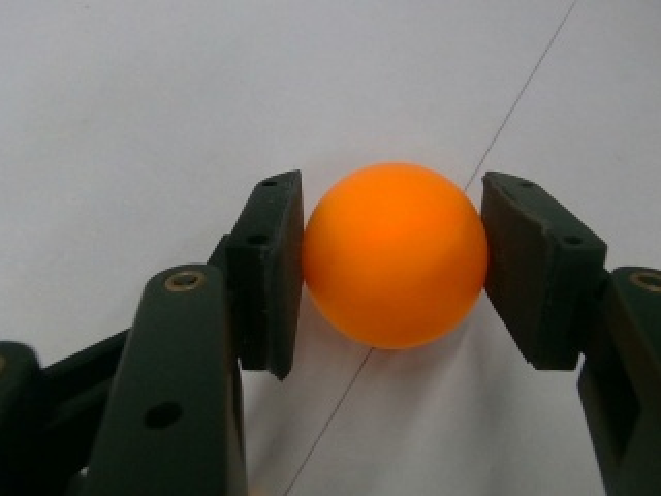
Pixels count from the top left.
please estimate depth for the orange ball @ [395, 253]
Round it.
roughly 8cm
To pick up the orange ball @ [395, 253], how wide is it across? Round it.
roughly 4cm
